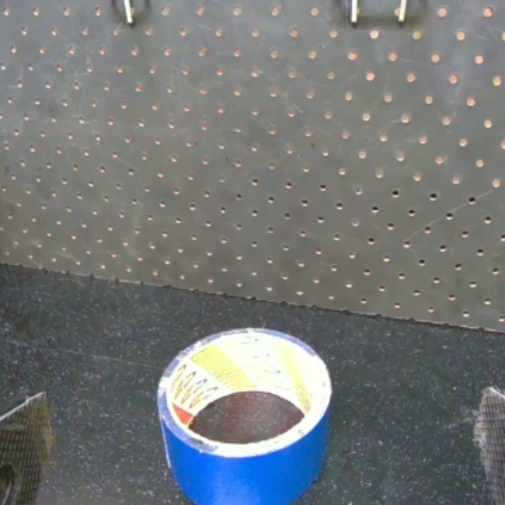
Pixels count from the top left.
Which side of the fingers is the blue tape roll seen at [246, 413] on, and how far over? 1.4cm to the left.
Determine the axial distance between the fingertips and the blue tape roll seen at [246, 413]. 13.5cm.
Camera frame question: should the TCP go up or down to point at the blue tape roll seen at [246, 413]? Down.
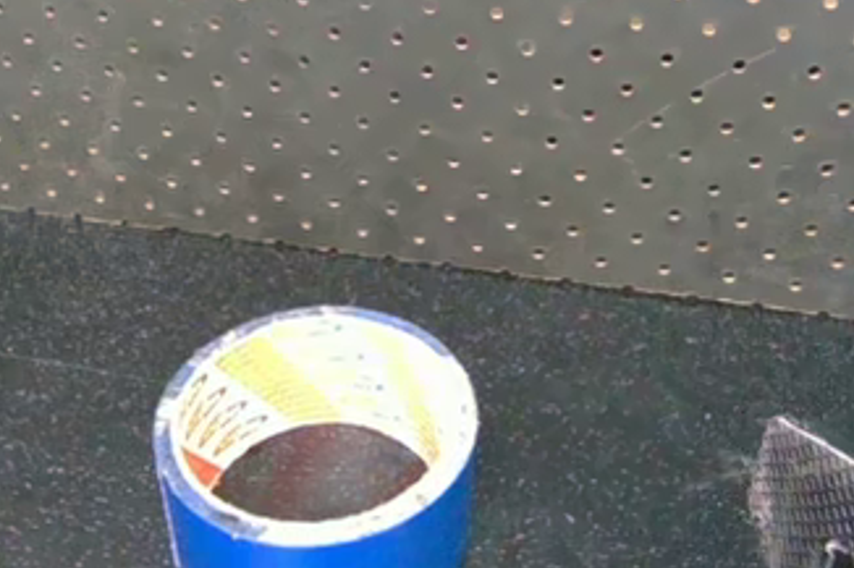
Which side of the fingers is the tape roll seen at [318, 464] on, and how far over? 1.6cm to the left.
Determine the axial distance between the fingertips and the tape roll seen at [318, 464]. 13.5cm.
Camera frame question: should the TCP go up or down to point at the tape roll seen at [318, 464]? Down.
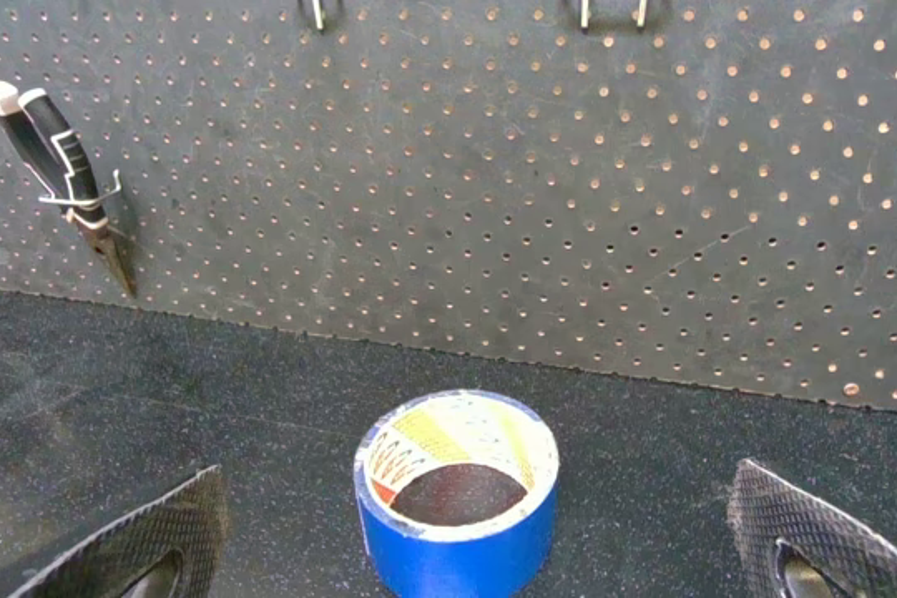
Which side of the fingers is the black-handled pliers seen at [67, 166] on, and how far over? 27.8cm to the left.
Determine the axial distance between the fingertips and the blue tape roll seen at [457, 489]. 13.5cm.
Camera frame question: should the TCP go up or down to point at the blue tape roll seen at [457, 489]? Down.
